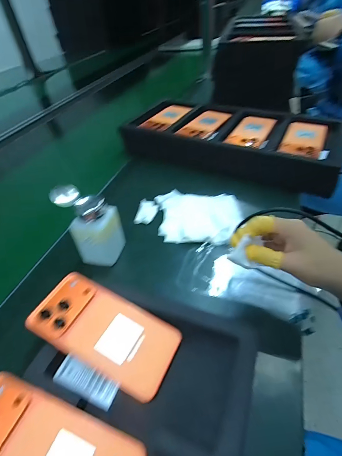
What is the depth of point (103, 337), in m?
0.287
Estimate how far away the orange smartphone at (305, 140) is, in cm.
55.5
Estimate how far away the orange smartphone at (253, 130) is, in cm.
59.9
